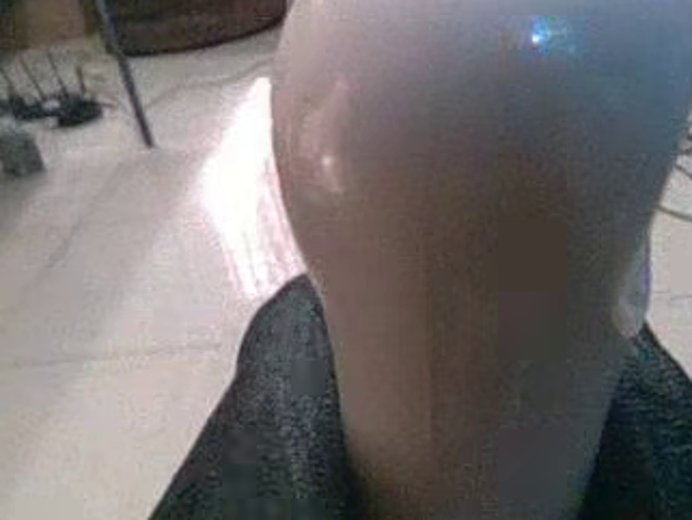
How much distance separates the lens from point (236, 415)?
2.81 inches

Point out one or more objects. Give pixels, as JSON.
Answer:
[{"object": "rounded pale knob", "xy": [481, 126]}]

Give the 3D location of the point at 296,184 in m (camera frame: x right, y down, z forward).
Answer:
(-0.003, -0.005, 0.059)

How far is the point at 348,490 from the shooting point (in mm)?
66

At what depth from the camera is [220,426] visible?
0.072 metres

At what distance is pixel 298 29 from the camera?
6.4 centimetres

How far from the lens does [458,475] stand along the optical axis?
60 millimetres

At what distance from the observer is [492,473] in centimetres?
6.0

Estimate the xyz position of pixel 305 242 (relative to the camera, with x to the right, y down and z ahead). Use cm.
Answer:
(-0.3, -0.1, 5.8)

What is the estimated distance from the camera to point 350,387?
61 mm

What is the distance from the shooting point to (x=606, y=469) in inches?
2.76
